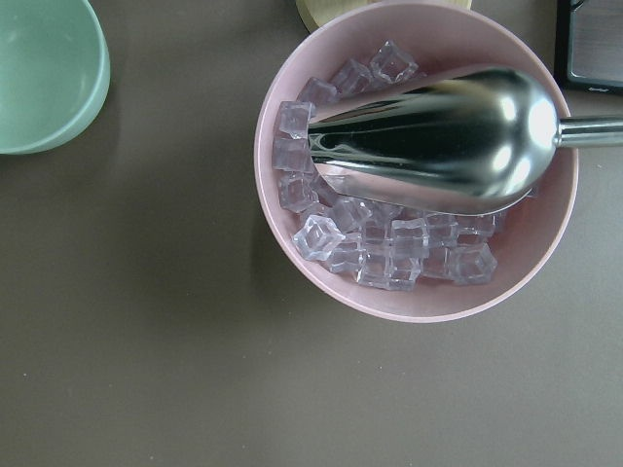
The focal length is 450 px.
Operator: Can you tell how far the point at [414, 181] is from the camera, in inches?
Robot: ~10.6 in
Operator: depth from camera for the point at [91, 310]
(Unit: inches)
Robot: ~13.6 in
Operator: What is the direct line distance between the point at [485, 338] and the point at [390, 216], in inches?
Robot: ~5.5 in
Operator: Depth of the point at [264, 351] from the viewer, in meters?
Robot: ~0.351 m
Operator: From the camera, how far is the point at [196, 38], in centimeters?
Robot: ~36.5 cm
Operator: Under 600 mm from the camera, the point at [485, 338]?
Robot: Yes
